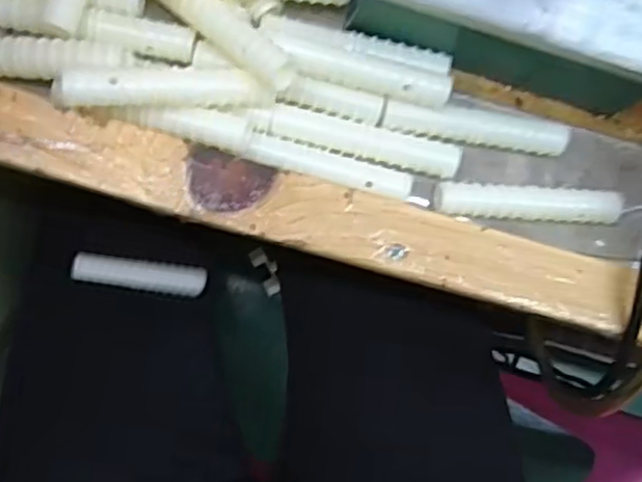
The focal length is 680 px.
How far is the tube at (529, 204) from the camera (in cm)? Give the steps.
Opposite edges: (435, 199), (624, 209)
Real size ≈ 8.2 cm
Size in the image = √((624 - 435)² + (209 - 199)²) = 189 px
Distance = focal length · real size / size in the image = 680 · 8.2 / 189 = 29.5 cm
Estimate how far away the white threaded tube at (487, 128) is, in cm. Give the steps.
Opposite edges: (384, 112), (569, 141)
Real size ≈ 8.0 cm
Size in the image = √((569 - 384)² + (141 - 112)²) = 187 px
Distance = focal length · real size / size in the image = 680 · 8.0 / 187 = 29.1 cm
